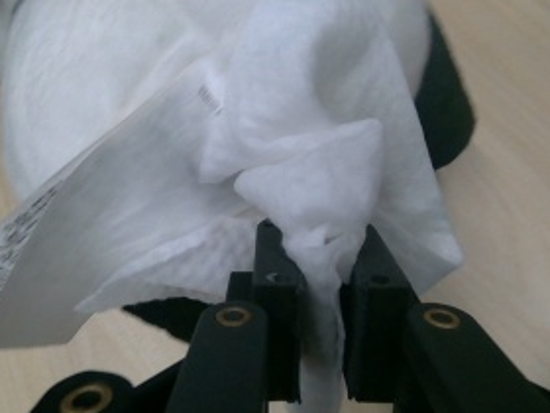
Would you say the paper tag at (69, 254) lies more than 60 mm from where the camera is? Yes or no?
yes
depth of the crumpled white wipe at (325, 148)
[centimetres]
8.6 cm, roughly.
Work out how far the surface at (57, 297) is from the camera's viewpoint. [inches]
4.1 in from the camera.
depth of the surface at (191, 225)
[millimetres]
That's 108 mm.
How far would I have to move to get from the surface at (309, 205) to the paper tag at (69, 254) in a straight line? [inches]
I'd say 2.2 in.
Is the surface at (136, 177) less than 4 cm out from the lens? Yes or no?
no
